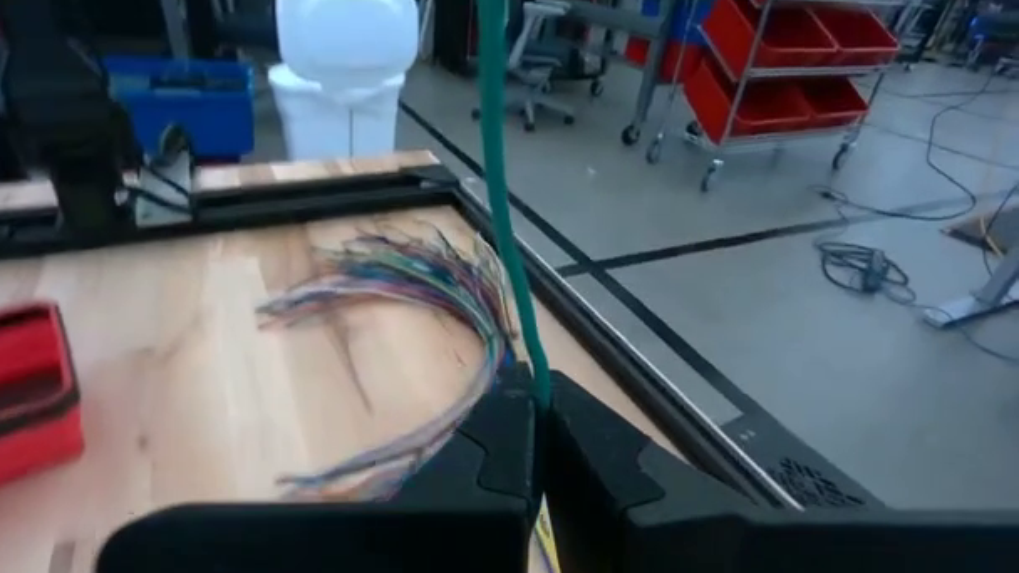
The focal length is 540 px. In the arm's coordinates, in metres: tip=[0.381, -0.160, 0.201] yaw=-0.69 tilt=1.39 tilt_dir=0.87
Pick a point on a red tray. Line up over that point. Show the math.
Red tray: at (10, 382)
Going straight down, the gripper lands: below the image
Offset right in the image ≈ -0.317 m
Offset up in the image ≈ 0.191 m
Image right, in the arm's axes = (cos(yaw), sin(yaw)) = (cos(-0.69), sin(-0.69)) = (0.771, -0.637)
Image up, in the arm's axes = (-sin(yaw), cos(yaw)) = (0.637, 0.771)
Move = offset right · image right + offset up · image up = -0.317 · (0.771, -0.637) + 0.191 · (0.637, 0.771) = (-0.123, 0.349) m
Target = tip + move = (0.381, -0.160) + (-0.123, 0.349) = (0.258, 0.189) m
Distance to move = √((-0.123)² + 0.349²) = 0.370 m
Lined up already (within 0.02 m)? 0.370 ≥ 0.02, so no
